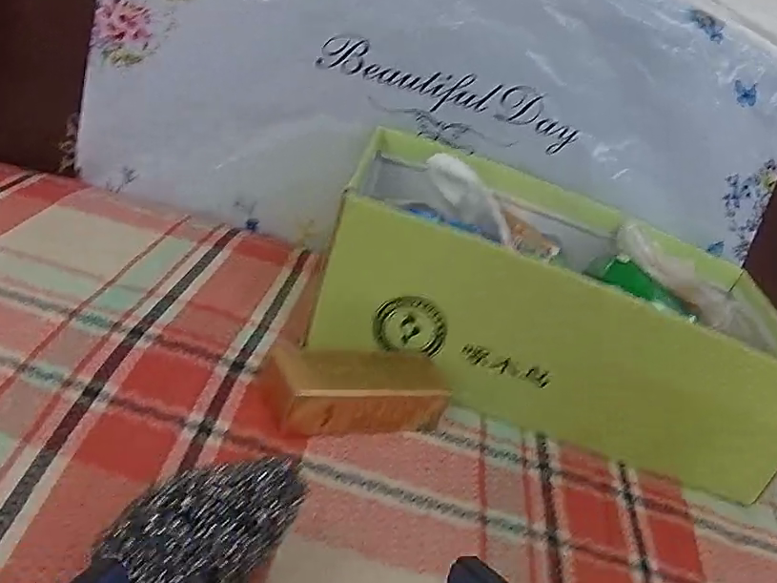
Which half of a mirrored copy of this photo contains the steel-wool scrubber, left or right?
Right
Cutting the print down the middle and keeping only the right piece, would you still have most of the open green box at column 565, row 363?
Yes
